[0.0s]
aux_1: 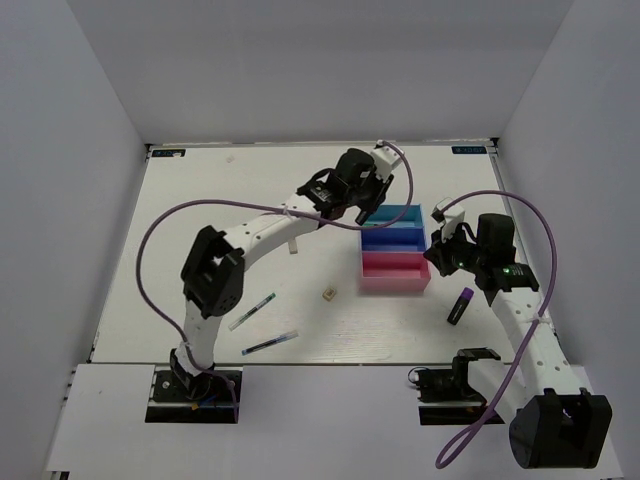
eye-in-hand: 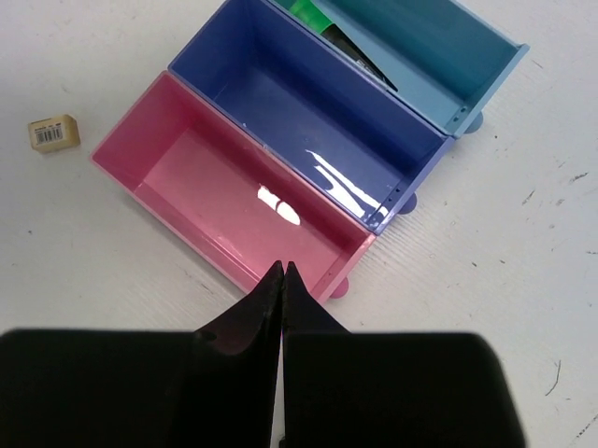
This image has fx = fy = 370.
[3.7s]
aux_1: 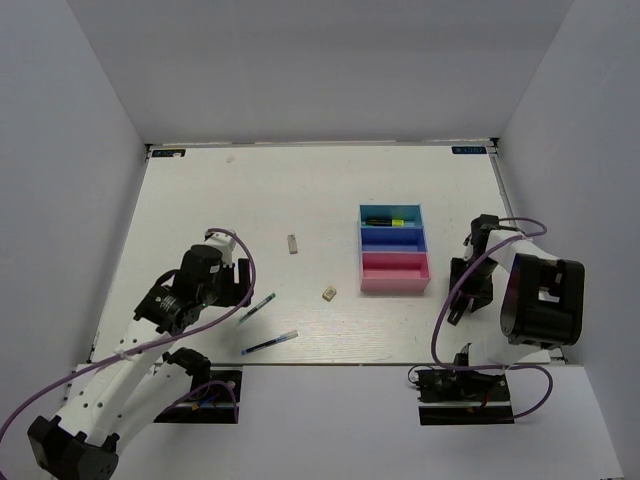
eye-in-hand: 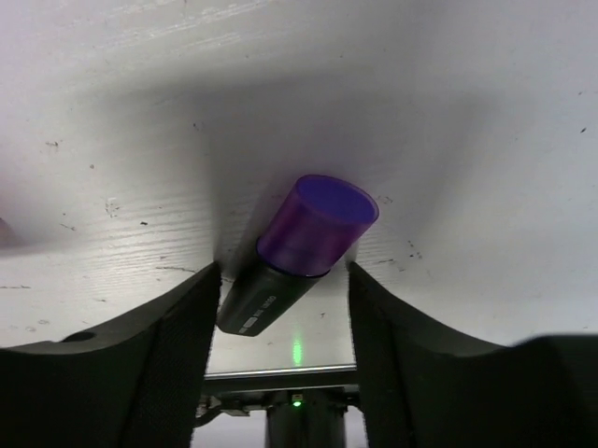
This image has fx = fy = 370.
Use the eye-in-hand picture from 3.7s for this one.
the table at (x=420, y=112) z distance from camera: 4 inches
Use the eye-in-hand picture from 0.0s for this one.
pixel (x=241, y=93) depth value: 12 inches
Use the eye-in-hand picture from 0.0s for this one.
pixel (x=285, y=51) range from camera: 10 inches
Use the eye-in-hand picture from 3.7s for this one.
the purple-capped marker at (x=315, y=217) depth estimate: 4 inches
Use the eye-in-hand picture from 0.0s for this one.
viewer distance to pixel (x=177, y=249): 11 inches
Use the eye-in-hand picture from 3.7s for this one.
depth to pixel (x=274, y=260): 5 inches
